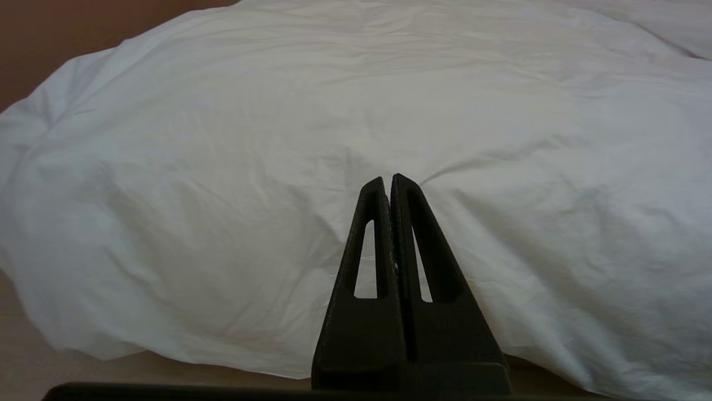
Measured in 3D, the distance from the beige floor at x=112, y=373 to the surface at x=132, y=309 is 40.6 centimetres.
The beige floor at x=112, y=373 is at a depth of 75.8 centimetres.
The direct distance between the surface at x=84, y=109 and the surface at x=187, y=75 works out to 13.3 centimetres.
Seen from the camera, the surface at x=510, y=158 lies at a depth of 43.2 centimetres.
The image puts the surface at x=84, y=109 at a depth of 46.0 centimetres.
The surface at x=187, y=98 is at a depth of 46.9 centimetres.
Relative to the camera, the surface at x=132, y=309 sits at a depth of 48.6 centimetres.
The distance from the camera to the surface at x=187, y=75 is 48.7 centimetres.
